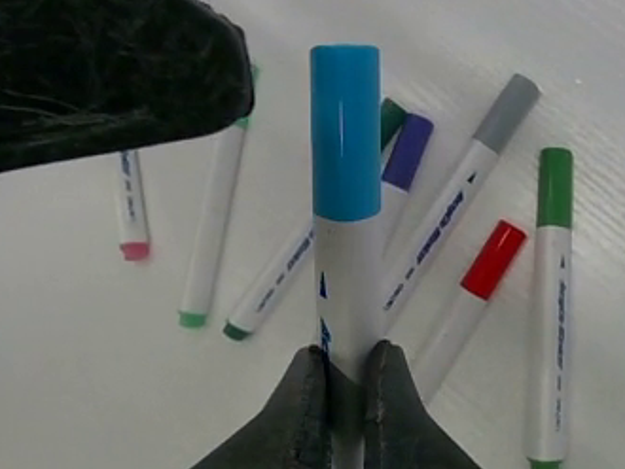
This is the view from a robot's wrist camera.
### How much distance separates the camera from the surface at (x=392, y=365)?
~5.0 inches

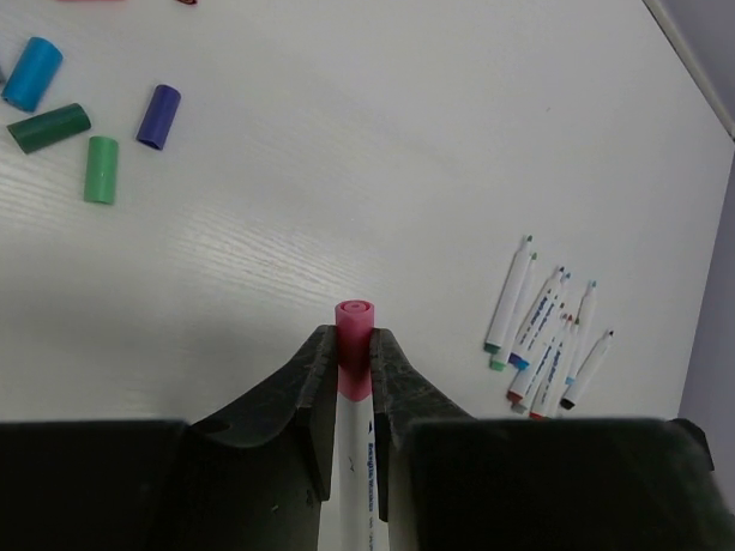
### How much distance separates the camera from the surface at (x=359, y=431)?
~6.0 inches

